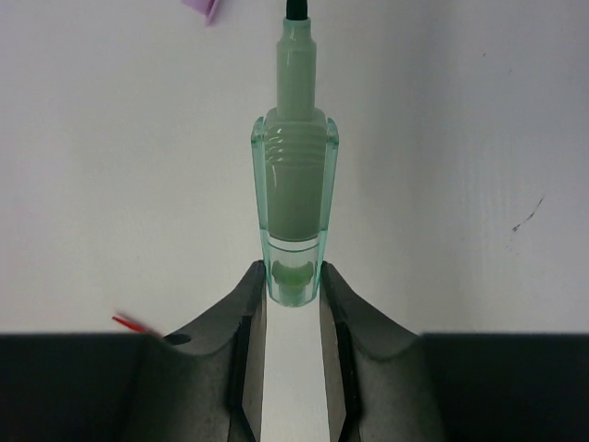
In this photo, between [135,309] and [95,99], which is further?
[135,309]

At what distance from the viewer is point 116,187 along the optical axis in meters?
0.255

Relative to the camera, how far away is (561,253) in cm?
20.3

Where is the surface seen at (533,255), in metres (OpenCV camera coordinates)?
(0.139, 0.020, 0.207)

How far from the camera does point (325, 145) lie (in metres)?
0.110

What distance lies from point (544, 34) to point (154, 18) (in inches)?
8.52

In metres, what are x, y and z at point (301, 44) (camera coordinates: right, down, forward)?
(0.002, -0.045, 0.092)

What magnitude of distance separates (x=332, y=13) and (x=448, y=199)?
0.403 ft

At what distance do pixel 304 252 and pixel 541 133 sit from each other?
0.495 ft

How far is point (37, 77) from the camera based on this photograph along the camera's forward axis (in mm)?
247

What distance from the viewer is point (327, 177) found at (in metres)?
0.120

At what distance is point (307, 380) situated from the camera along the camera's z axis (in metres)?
0.261

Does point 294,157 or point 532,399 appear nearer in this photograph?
point 532,399

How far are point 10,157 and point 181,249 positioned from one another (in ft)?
0.484

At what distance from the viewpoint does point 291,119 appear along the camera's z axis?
0.341ft

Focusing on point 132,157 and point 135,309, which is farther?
point 135,309

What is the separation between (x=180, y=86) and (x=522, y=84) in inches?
7.69

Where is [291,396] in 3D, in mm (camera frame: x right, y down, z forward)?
(-2, 130, 268)

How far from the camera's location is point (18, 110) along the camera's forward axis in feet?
0.842

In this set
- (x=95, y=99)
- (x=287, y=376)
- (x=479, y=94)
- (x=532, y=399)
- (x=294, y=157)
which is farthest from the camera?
(x=287, y=376)

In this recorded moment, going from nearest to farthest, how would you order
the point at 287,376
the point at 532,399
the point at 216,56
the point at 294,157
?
the point at 532,399 → the point at 294,157 → the point at 216,56 → the point at 287,376

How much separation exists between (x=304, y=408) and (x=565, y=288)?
0.627 ft

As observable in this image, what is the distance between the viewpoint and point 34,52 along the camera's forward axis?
243mm
